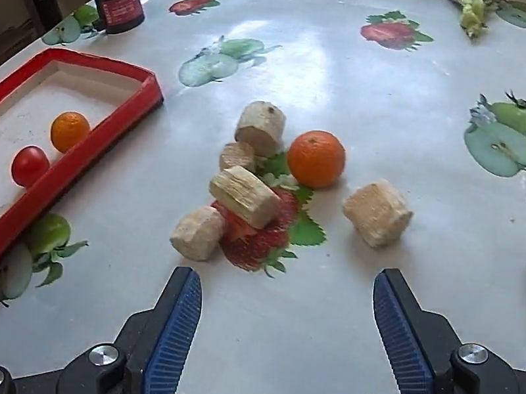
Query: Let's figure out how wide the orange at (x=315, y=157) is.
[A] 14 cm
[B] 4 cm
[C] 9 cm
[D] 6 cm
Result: [B] 4 cm
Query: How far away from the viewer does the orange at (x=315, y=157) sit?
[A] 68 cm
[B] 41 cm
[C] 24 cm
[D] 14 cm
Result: [C] 24 cm
